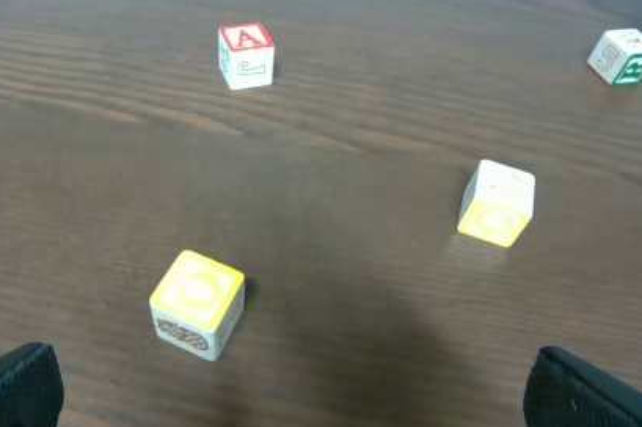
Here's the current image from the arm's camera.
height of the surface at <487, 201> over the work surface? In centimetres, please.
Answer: 2.8 cm.
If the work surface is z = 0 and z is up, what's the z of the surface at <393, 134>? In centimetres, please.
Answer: 0.0 cm.
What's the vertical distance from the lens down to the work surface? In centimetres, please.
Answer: 21.7 cm.
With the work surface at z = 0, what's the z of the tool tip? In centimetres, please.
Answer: 12.3 cm.
